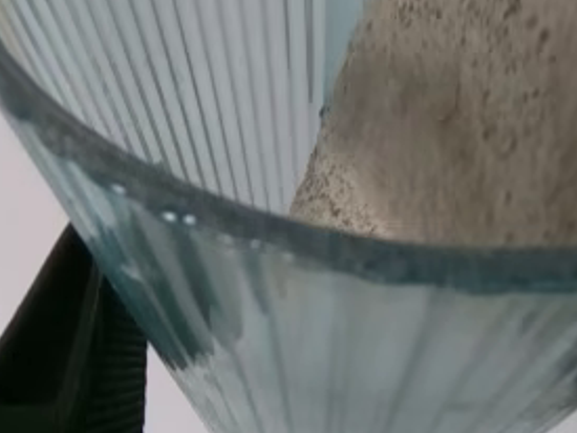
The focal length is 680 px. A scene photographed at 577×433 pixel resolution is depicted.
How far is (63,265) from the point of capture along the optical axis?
9.3cm

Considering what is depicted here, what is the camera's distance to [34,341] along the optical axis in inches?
3.32

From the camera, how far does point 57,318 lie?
0.087 meters

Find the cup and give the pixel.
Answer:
(364, 377)

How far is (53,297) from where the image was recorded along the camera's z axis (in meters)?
0.089

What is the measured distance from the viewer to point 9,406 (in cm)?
7.6
